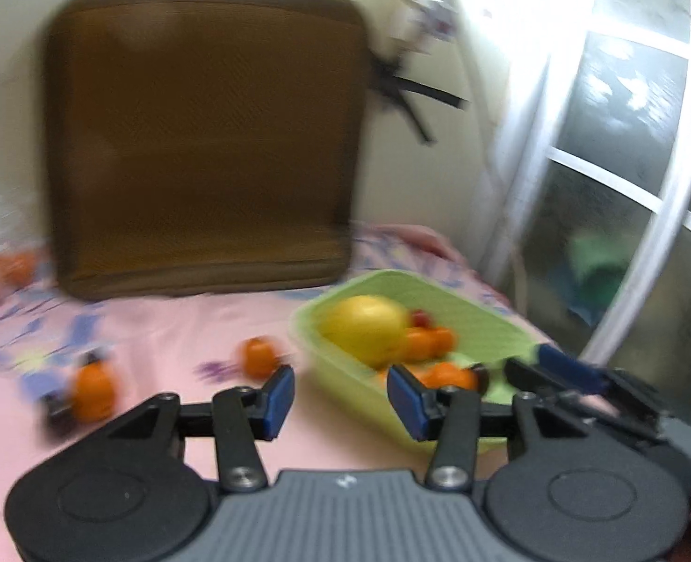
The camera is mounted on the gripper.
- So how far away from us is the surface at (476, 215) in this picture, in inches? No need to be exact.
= 23
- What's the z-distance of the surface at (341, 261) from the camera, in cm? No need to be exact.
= 43
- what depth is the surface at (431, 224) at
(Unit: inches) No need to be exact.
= 22
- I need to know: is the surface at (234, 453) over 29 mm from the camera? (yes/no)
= yes
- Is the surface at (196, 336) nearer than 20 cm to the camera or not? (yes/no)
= no
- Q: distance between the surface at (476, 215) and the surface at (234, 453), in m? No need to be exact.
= 0.60
